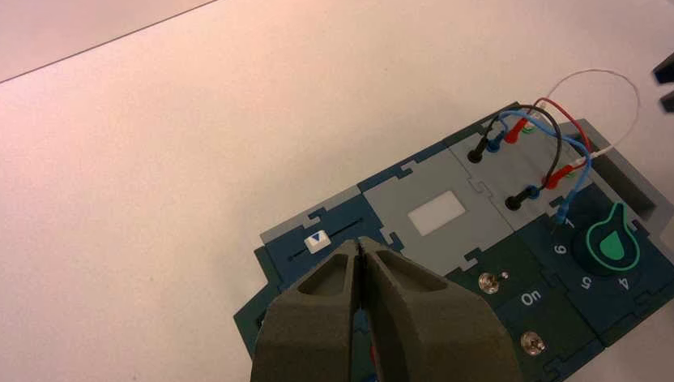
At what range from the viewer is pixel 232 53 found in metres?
0.506

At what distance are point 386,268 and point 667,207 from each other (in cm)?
36.5

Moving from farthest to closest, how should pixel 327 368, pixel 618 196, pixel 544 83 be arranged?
pixel 544 83 > pixel 618 196 > pixel 327 368

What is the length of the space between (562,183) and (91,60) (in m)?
0.618

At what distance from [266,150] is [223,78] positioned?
0.134 m

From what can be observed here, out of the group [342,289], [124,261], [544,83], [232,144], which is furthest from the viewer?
[544,83]

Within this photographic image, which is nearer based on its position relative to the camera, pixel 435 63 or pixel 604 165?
pixel 604 165

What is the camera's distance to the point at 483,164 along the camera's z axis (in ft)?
1.113

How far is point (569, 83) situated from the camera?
1.617ft

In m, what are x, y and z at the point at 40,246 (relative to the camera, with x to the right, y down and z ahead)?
(-0.336, 0.063, 0.390)

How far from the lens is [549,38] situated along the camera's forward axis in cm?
52.6

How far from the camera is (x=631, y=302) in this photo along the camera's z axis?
288 mm

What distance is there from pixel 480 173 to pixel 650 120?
0.321 metres

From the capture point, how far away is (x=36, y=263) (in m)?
0.383

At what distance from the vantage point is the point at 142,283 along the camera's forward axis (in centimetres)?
37.6

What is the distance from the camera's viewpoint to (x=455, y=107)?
0.474 m

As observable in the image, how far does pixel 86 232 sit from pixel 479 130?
0.448 meters

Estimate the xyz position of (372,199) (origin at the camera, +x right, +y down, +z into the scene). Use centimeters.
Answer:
(3.2, 0.8, 32.3)

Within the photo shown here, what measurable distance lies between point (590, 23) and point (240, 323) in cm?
64.8

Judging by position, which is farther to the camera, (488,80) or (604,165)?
(488,80)

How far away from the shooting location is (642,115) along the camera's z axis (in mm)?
471

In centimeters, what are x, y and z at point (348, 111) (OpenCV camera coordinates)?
(1.6, -10.6, 46.9)
